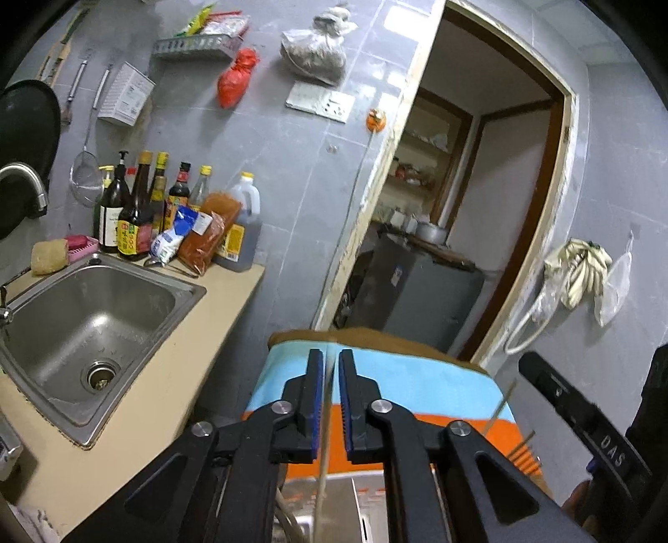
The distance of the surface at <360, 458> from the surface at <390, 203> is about 212.9 centimeters.
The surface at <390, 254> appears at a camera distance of 137.9 centimeters.
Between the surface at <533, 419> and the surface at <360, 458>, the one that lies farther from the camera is the surface at <533, 419>.
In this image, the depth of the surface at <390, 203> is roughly 199.0 centimeters.
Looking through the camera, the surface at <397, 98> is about 56.0 centimeters away.
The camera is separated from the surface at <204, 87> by 50.8 centimeters.
